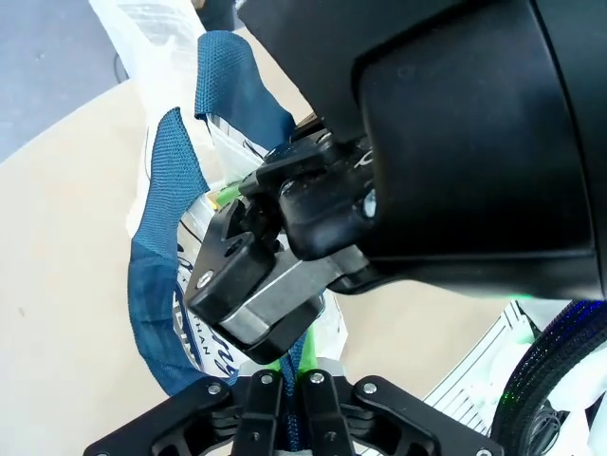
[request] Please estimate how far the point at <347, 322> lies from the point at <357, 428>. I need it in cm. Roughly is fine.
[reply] about 35 centimetres
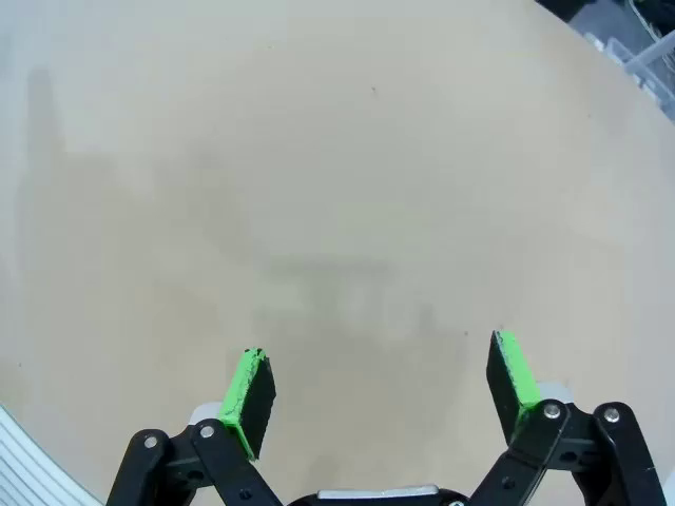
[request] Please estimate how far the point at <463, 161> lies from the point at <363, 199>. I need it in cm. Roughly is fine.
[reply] about 8 centimetres
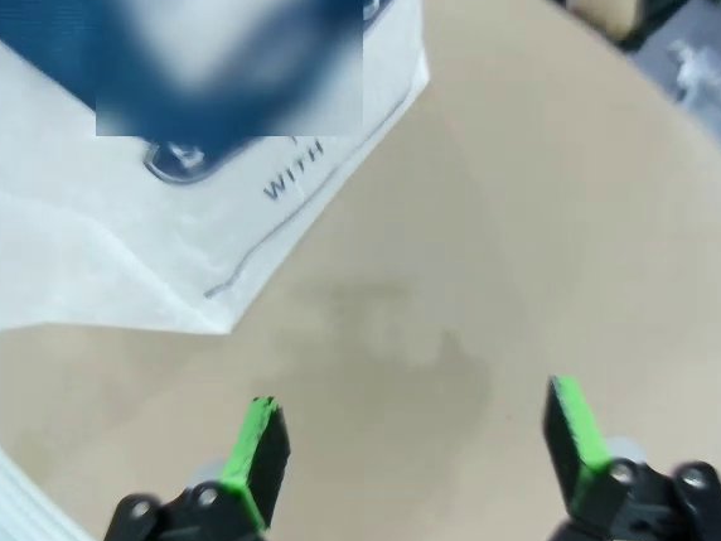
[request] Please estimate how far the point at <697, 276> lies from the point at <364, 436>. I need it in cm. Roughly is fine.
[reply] about 31 centimetres
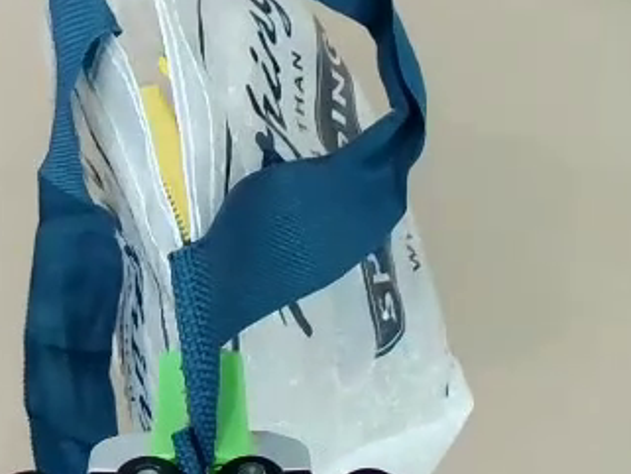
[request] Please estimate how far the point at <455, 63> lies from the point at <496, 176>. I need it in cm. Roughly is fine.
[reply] about 9 centimetres
